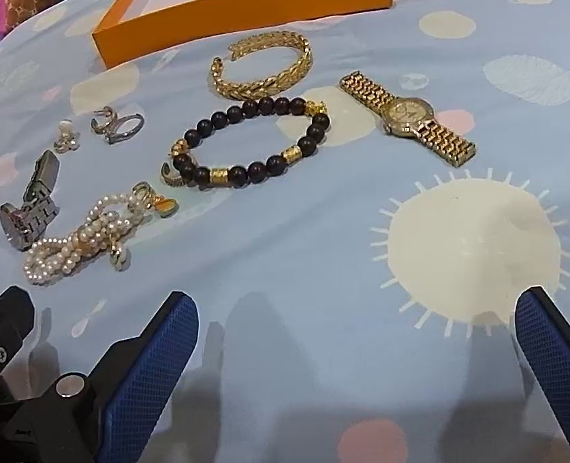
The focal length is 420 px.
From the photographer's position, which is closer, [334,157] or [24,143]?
[334,157]

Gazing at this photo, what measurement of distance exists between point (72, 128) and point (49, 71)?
0.131 m

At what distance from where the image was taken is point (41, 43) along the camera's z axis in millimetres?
362

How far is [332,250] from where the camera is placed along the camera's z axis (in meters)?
0.147

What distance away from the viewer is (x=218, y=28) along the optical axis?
0.252 meters

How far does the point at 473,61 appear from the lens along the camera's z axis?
0.629 feet

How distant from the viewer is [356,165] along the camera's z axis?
16.7cm

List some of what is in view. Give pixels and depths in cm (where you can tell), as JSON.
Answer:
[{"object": "ring", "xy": [121, 127]}, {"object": "black bead bracelet", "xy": [250, 141]}, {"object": "gold bangle", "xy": [264, 66]}, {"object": "gold watch", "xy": [407, 120], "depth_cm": 17.0}, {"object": "silver watch", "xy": [29, 216], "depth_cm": 18.3}, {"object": "pearl bracelet", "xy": [84, 246]}]

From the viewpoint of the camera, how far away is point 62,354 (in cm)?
14.7

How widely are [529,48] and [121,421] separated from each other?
24.9 cm

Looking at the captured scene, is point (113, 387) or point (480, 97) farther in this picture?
point (480, 97)

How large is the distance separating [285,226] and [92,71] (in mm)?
230

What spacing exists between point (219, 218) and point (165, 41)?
160mm

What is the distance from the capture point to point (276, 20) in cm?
25.0

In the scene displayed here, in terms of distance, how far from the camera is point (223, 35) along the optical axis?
0.837ft

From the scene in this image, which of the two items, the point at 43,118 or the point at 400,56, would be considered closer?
the point at 400,56

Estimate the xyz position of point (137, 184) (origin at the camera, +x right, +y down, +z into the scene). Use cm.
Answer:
(-7.0, -2.0, 19.0)

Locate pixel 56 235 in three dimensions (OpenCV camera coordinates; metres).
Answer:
(-0.113, 0.005, 0.187)
